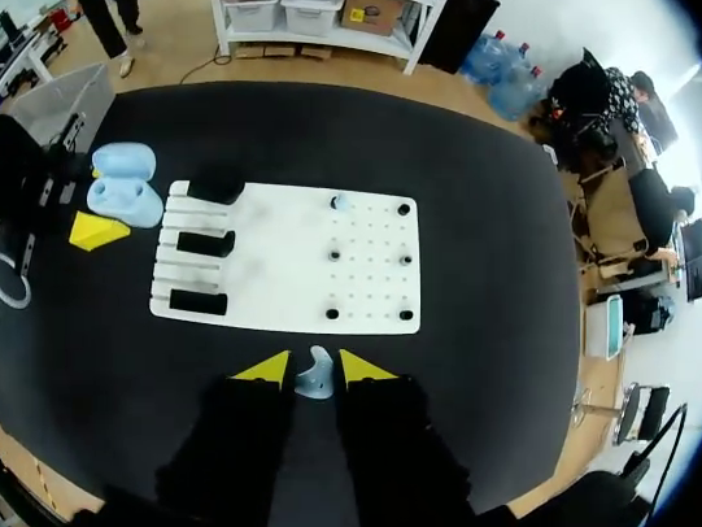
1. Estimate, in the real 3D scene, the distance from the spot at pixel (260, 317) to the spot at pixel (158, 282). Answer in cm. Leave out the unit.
12.0
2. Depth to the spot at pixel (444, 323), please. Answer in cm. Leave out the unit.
30.7
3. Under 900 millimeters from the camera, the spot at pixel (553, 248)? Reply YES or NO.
YES
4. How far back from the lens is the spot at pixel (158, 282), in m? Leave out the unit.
0.242
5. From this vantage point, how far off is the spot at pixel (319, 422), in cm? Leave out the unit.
25.7
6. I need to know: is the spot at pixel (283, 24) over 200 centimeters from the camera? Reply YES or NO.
NO
